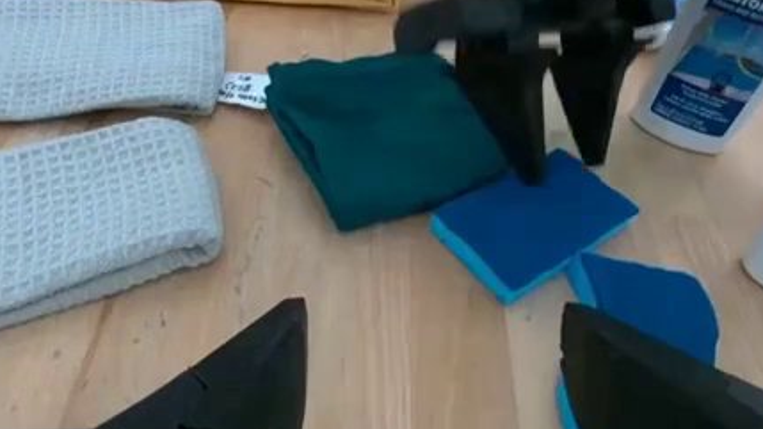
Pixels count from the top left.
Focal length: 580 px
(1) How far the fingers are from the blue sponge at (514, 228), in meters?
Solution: 0.208 meters.
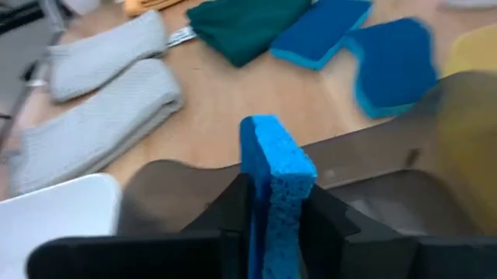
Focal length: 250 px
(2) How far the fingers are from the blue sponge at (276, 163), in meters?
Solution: 0.031 meters.
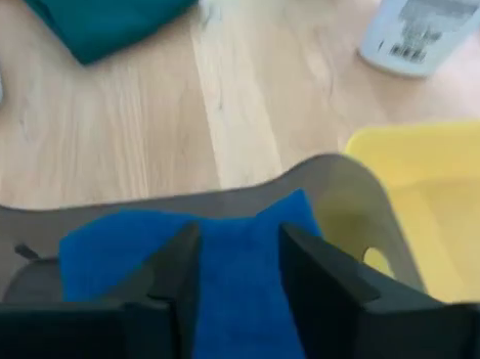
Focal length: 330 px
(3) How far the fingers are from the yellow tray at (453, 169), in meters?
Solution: 0.198 meters.
